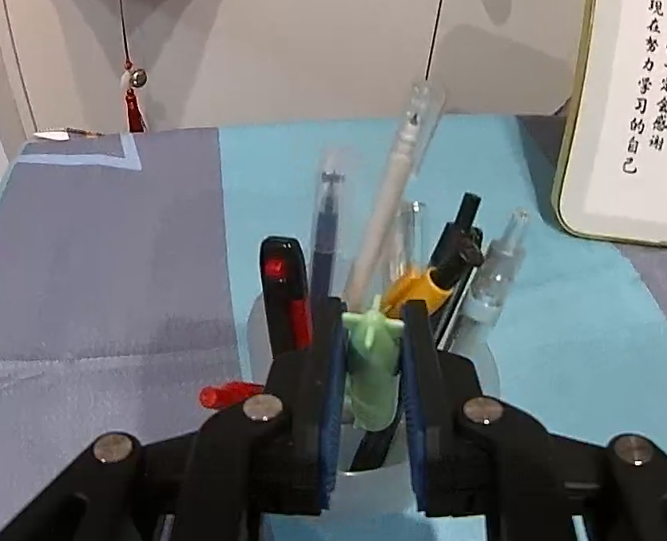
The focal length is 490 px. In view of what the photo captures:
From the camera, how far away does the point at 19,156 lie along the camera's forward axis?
0.318 metres

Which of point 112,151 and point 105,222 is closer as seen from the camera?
point 105,222

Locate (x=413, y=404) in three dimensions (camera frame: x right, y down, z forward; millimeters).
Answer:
(14, 26, 89)

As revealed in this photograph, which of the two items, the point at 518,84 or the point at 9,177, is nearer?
the point at 9,177

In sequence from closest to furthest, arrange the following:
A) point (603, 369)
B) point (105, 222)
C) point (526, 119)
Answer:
point (603, 369) → point (105, 222) → point (526, 119)

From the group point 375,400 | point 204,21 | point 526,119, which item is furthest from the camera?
point 204,21

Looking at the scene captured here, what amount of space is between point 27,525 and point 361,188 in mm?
286

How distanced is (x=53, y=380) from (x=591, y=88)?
0.346 metres

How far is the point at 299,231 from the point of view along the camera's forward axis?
291mm

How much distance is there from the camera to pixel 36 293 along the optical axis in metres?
0.244

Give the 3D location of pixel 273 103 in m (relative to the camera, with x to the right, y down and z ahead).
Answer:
(-0.076, -0.202, 0.571)

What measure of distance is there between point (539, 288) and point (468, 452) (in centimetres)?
21.8

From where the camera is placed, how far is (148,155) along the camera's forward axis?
327 mm

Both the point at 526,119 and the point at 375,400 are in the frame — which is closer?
the point at 375,400

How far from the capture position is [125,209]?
0.960 ft

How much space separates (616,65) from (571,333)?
0.550 ft

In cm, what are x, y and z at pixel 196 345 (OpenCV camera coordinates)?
(-6.8, 3.9, 23.7)

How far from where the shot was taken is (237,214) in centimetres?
29.7

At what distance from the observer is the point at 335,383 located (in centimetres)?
9.8

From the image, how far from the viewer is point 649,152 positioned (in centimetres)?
26.8

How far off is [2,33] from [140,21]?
18.1cm

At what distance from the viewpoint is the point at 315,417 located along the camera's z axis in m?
0.084

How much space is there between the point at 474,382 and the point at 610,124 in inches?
9.82
